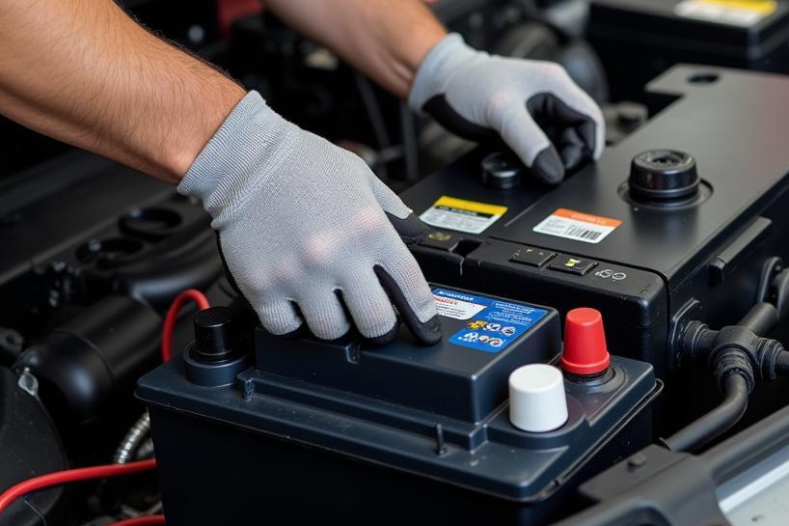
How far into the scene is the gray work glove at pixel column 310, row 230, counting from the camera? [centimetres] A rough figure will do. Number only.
120
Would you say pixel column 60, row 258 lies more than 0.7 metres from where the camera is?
yes
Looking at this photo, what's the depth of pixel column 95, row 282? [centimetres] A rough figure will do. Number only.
146
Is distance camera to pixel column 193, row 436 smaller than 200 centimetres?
yes
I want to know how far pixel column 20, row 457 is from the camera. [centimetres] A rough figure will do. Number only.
128
